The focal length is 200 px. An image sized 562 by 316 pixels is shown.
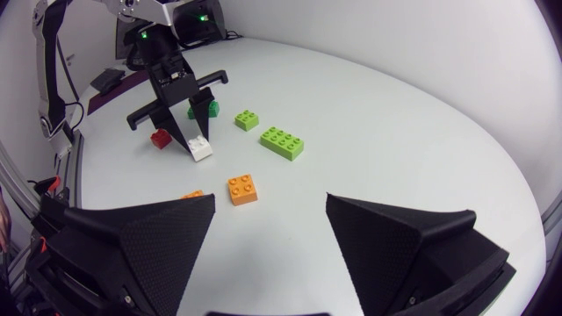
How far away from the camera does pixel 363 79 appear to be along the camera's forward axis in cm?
51.8

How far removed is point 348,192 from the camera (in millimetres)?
253

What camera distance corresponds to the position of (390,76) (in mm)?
547

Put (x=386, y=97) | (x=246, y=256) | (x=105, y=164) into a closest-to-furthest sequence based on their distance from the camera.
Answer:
1. (x=246, y=256)
2. (x=105, y=164)
3. (x=386, y=97)

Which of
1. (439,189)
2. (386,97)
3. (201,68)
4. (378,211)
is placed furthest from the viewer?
(201,68)

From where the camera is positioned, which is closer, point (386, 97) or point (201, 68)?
point (386, 97)

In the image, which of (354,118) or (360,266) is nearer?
(360,266)

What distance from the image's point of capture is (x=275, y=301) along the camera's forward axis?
15.9cm

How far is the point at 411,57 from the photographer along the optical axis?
46.9 cm

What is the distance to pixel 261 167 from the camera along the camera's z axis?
296 millimetres

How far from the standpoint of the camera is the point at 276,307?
0.504 feet

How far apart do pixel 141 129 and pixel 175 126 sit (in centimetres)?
21.2

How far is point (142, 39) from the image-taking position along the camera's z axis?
186 millimetres

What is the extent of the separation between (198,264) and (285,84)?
44.0 centimetres

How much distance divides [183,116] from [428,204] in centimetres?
49.7

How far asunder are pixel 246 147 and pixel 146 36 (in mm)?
230

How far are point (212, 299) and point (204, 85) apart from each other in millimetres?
279

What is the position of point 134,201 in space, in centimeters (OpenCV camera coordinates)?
(-21.7, 8.4, 25.0)

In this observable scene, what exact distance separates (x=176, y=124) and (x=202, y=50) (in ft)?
2.581

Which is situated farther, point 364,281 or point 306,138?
point 306,138

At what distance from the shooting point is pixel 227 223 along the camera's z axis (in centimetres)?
22.9

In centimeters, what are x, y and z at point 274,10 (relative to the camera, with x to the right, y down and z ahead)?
(0.4, -62.2, 75.0)

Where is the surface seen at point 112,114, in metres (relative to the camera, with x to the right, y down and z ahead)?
(-0.504, -0.104, 0.471)
